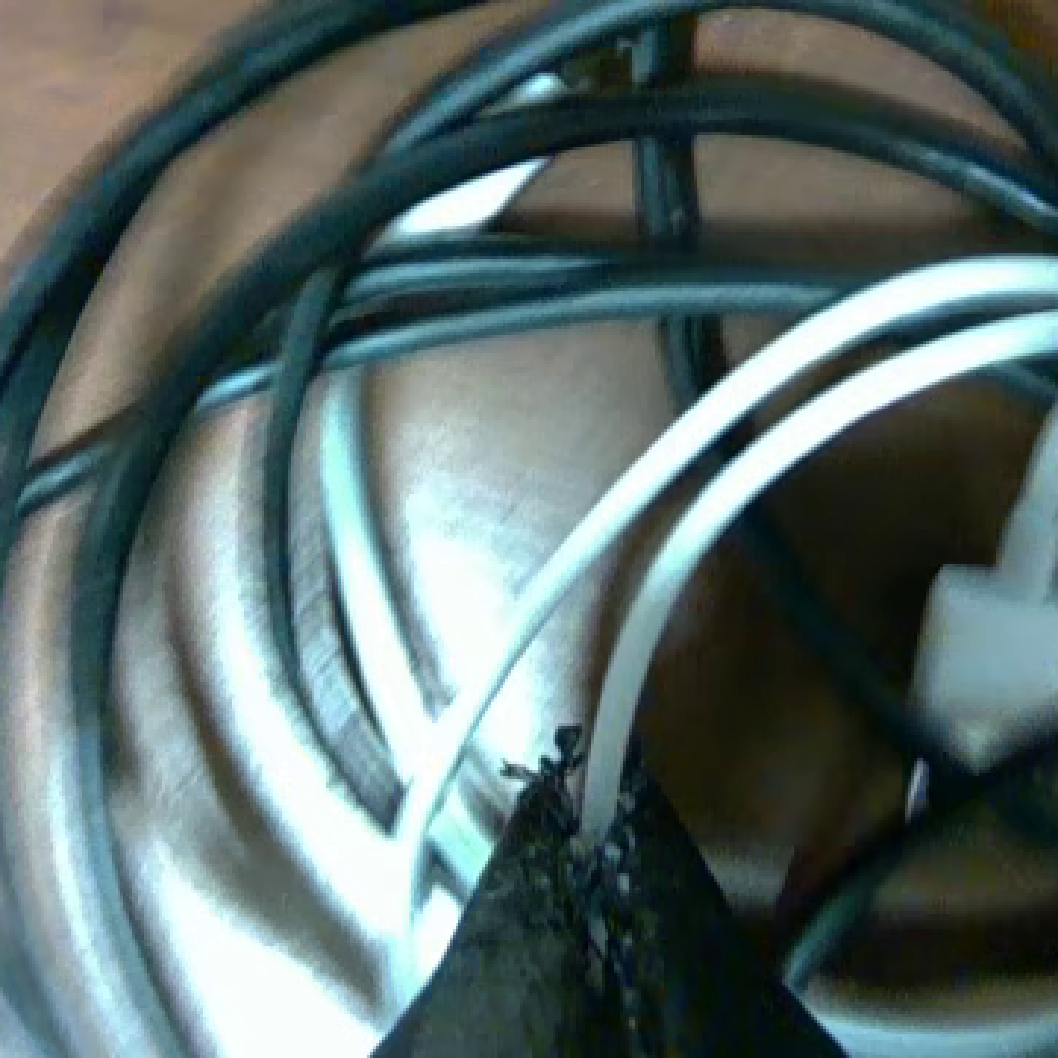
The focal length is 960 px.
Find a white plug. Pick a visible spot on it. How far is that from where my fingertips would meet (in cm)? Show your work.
Where the fingertips would meet: pixel (562, 875), depth: about 9.5 cm
White plug: pixel (1006, 636), depth: about 8.7 cm
Ahead = object depth - fingertip depth = 8.7 - 9.5 = -0.8 cm
Right of the fingertips: about 4.1 cm
Down from the fingertips: about -2.5 cm
Distance = sqrt(ahead^2 + right^2 + down^2) = sqrt((-0.8)^2 + 4.1^2 + (-2.5)^2) = 4.9 cm
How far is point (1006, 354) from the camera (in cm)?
8.4
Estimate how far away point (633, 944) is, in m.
0.066
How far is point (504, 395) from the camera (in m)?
0.096
